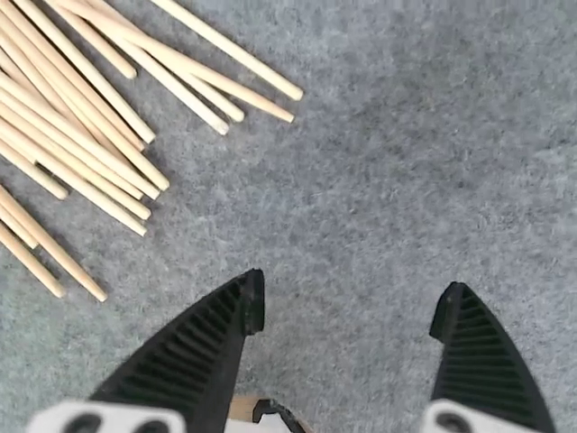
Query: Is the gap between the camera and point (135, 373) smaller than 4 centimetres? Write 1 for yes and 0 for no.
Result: 0
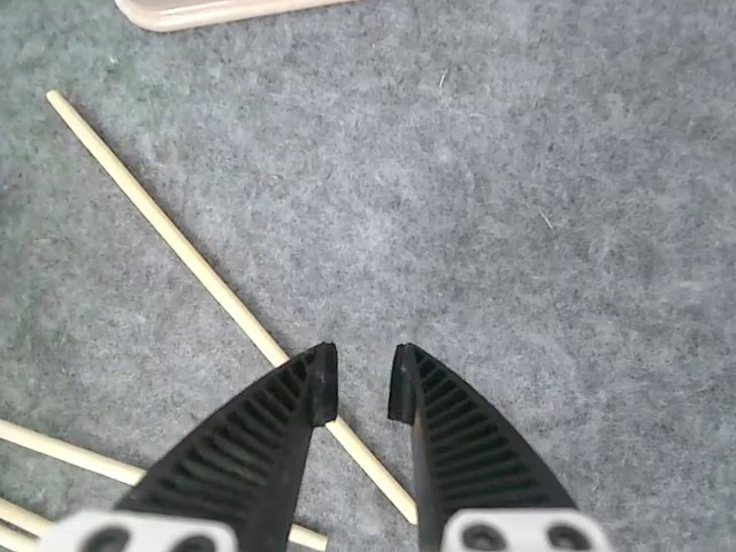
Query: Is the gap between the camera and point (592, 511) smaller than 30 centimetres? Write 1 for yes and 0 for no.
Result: 1
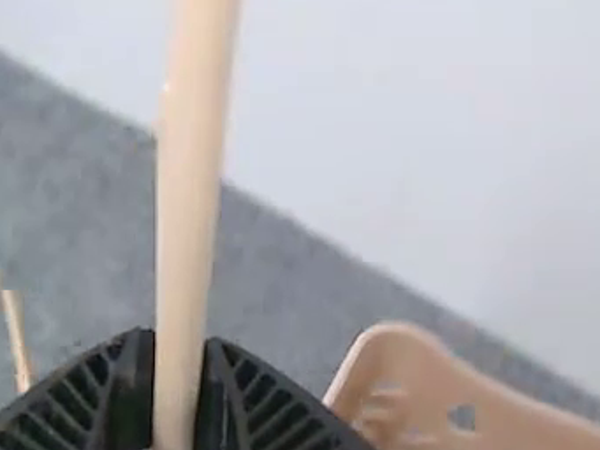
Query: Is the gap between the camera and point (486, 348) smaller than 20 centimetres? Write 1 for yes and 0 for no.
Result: 0
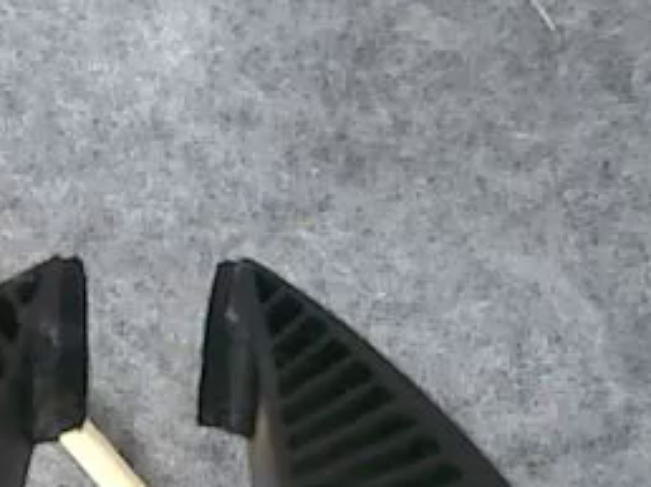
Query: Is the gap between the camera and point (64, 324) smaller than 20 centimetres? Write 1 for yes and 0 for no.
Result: 1
